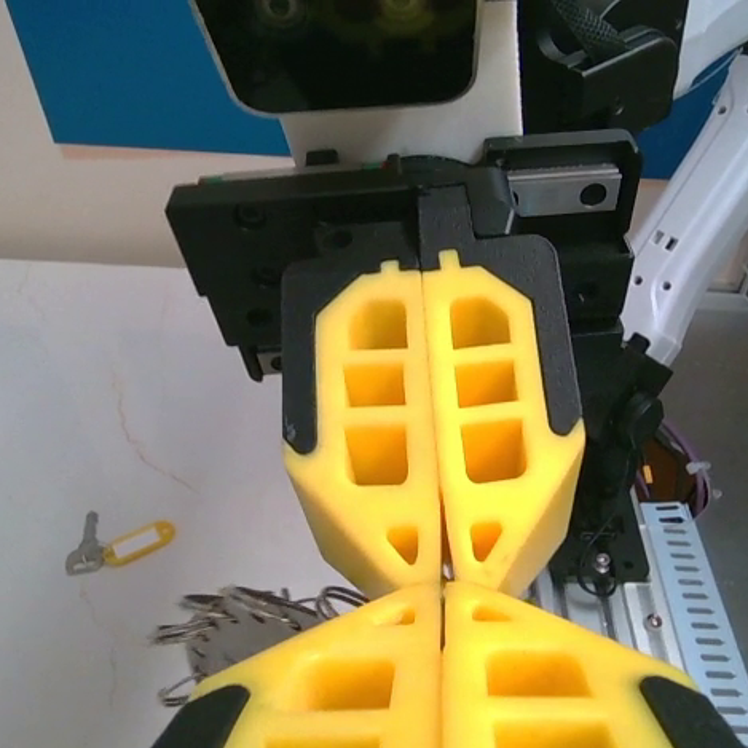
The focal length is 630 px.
In this image, the yellow tag seen at column 155, row 535 sits on the gripper's left.
The along-axis distance from the fingertips to the yellow tag seen at column 155, row 535 works out to 291 millimetres.
